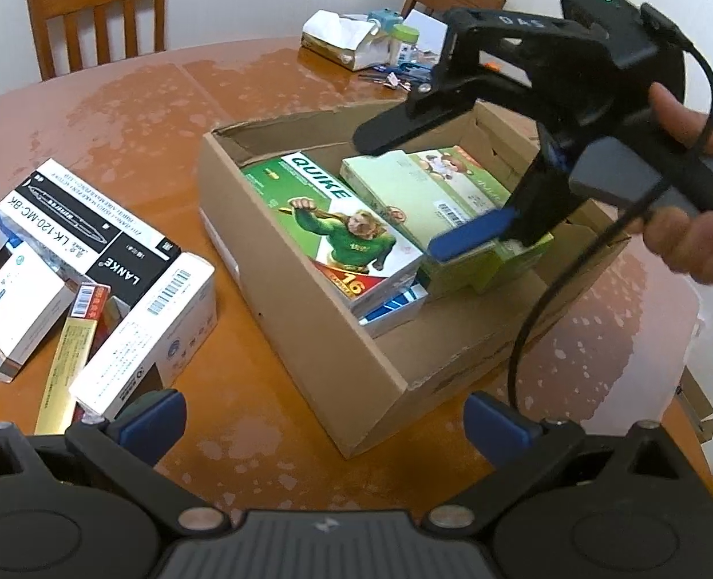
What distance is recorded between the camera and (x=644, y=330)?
422 mm

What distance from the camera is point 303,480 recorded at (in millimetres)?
244

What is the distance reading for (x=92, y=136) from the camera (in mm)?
397

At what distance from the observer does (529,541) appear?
2.01 inches

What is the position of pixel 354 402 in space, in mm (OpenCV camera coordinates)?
(-1, 57, 212)

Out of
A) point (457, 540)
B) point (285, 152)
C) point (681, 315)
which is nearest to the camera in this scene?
point (457, 540)

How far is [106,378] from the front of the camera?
191mm

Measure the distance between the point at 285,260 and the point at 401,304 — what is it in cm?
11.1

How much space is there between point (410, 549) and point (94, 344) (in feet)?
0.793

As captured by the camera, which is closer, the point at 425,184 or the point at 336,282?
the point at 336,282

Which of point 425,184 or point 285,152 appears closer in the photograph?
point 285,152

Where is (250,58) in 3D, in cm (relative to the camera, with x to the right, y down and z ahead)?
(-16.3, -37.1, 59.6)

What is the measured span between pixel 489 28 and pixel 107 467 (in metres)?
0.175

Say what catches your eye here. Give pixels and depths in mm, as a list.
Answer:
- black LANKE box (102, 234): 272 mm
- round wooden table (114, 102): 448 mm
- slim gold box (65, 365): 206 mm
- open cardboard box (331, 354): 215 mm
- pale green box (451, 182): 394 mm
- green QUIKE box (331, 216): 275 mm

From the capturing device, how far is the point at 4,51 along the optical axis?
0.674m

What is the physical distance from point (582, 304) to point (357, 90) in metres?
0.435

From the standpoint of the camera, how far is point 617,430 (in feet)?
1.065

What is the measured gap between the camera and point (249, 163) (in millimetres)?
311
